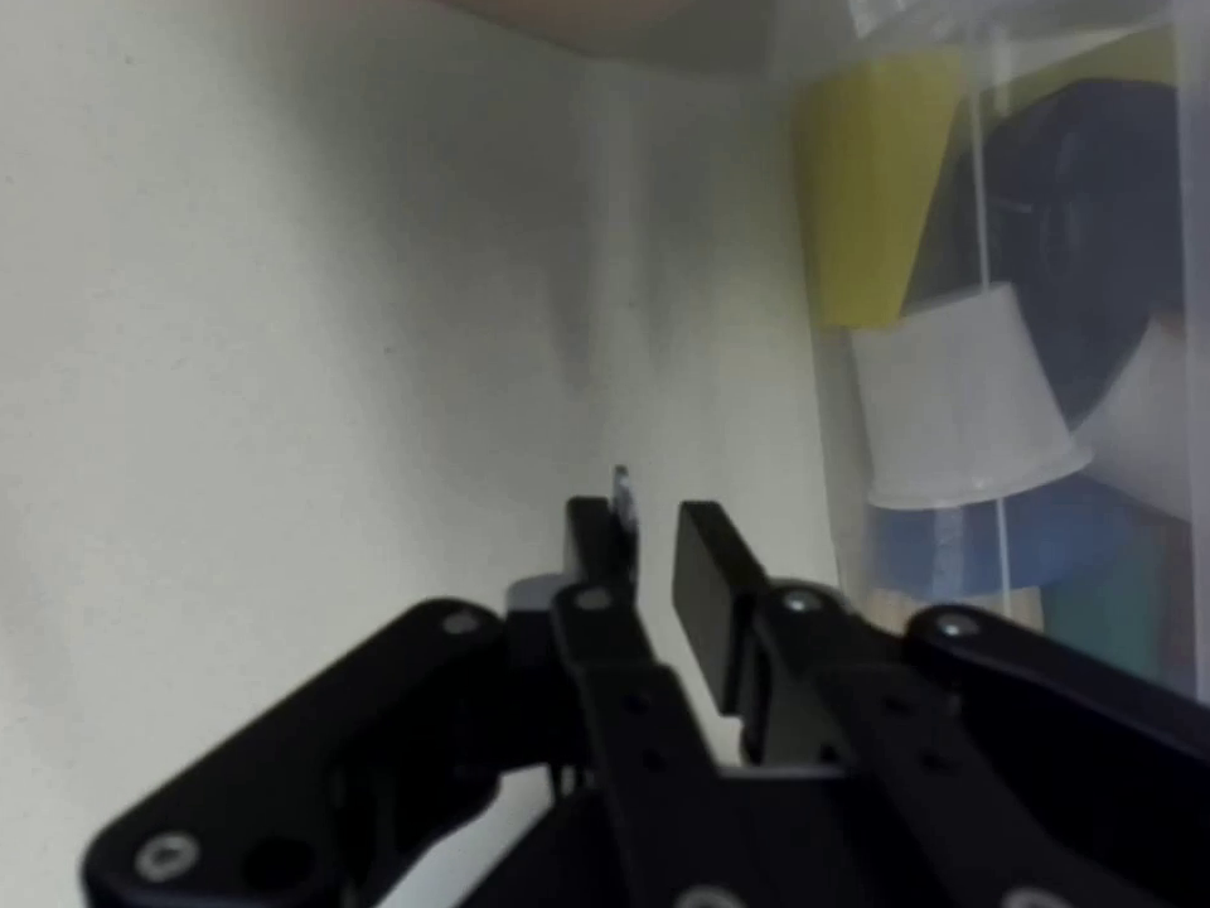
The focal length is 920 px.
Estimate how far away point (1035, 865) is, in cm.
7.3
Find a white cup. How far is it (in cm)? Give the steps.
Pixel: (968, 433)
Opposite edges: (929, 303), (985, 500)
Apparent size = sqrt((985 - 929)^2 + (500 - 303)^2) = 205 px
Real size ≈ 4.6 cm
Depth = focal length * real size / apparent size = 920 * 4.6 / 205 = 20.6 cm
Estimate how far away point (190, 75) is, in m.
0.187
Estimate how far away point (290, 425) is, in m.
0.201
